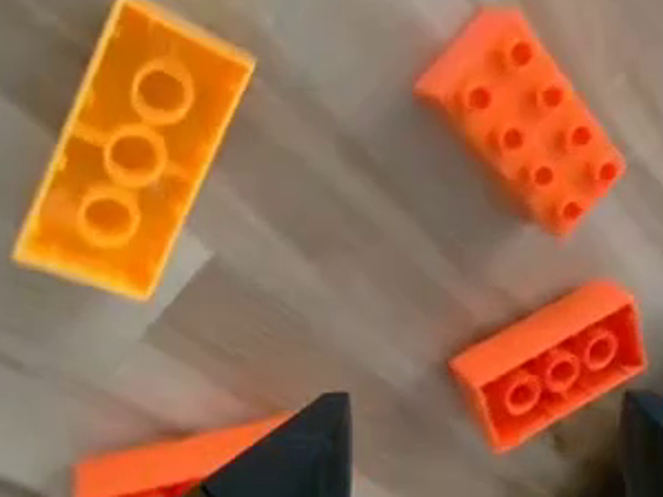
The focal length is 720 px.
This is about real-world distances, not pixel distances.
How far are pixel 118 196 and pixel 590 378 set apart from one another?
16.6 centimetres

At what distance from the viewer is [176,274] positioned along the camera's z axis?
0.681ft

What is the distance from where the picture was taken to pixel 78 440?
21.4 cm

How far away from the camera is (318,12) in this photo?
0.198 metres

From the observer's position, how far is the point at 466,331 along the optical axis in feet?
0.802

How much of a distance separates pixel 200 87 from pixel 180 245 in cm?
4.9

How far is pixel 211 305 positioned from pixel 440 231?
0.244 feet

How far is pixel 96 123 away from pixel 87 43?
0.024 metres

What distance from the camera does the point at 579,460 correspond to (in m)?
0.283

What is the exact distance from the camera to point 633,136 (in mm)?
241

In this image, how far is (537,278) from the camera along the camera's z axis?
0.247m

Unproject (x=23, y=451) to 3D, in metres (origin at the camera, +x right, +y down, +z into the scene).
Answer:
(-0.086, 0.057, 0.210)

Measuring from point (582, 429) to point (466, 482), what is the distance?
0.176 ft

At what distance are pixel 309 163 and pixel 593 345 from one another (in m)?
0.114

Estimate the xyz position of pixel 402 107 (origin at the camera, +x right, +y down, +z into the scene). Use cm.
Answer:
(2.1, -4.1, 21.3)

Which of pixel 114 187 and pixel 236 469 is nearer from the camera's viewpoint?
pixel 236 469

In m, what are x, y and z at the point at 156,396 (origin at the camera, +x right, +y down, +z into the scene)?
(-0.051, 0.044, 0.217)

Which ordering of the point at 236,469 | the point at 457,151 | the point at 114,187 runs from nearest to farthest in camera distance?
the point at 236,469 → the point at 114,187 → the point at 457,151

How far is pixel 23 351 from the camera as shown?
202 millimetres

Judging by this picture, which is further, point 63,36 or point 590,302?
point 590,302

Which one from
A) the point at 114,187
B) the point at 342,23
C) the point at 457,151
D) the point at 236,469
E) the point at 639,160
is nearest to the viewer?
the point at 236,469

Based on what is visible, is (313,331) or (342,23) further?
(313,331)

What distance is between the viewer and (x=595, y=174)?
0.212m
